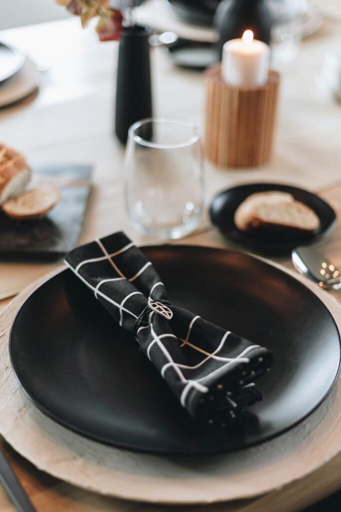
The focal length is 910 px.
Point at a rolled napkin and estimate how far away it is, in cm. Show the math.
Location: (172, 332)
Edges: (82, 246), (250, 404)
Apparent span = sqrt((250 - 82)^2 + (404 - 246)^2) = 231 px
True span: about 20.0 cm
Distance = focal length * true span / apparent span = 910 * 20.0 / 231 = 78.8 cm
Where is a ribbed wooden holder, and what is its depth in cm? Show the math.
Location: (240, 121)
Edges: (238, 166), (241, 88)
Apparent span = sqrt((241 - 238)^2 + (166 - 88)^2) = 78 px
True span: about 9.8 cm
Distance = focal length * true span / apparent span = 910 * 9.8 / 78 = 114.3 cm
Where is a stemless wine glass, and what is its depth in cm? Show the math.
Location: (165, 177)
Edges: (163, 119), (167, 237)
Apparent span = sqrt((167 - 163)^2 + (237 - 119)^2) = 118 px
True span: about 13.4 cm
Distance = focal length * true span / apparent span = 910 * 13.4 / 118 = 103.3 cm
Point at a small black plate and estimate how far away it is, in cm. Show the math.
Location: (269, 238)
Edges: (209, 214), (334, 224)
Apparent span = sqrt((334 - 209)^2 + (224 - 214)^2) = 125 px
True span: about 13.9 cm
Distance = focal length * true span / apparent span = 910 * 13.9 / 125 = 101.2 cm
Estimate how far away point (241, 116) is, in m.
1.133
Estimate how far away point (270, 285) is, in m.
0.877
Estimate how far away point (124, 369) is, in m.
0.786
